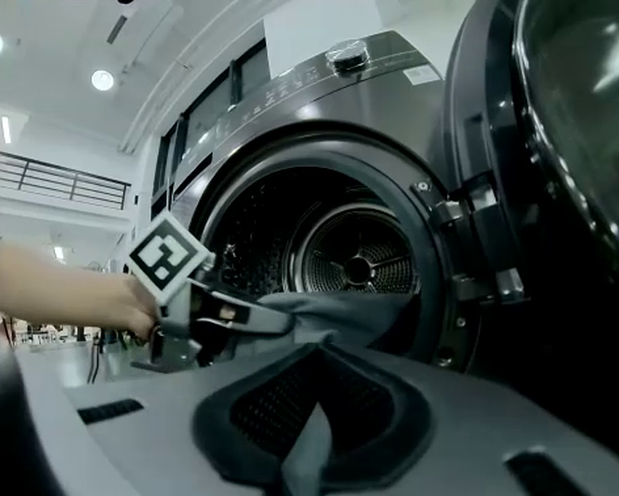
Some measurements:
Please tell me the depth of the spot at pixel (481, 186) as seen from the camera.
The camera is separated from the spot at pixel (481, 186) by 122 mm.
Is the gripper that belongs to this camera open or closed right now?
Hard to tell from this view
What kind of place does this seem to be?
A bright indoor space with high white ceilings
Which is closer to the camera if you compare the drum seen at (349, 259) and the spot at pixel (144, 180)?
Looking at the drum seen at (349, 259) and the spot at pixel (144, 180), what sits nearer the lens is the drum seen at (349, 259).
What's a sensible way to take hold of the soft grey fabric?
Pinch a loose fold and pull gently
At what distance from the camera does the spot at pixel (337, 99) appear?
The distance between the lens and the spot at pixel (337, 99) is 228 mm.
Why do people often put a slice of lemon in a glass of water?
To add a fresh flavour
